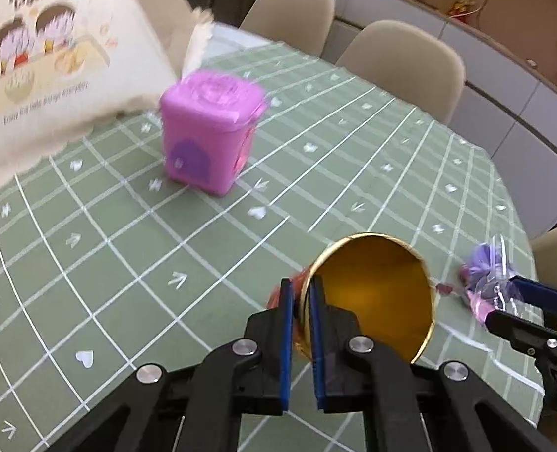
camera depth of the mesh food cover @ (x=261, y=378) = No mesh food cover visible
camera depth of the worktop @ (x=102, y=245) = 0.231 m
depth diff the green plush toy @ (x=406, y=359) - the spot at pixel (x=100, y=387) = Green plush toy not visible
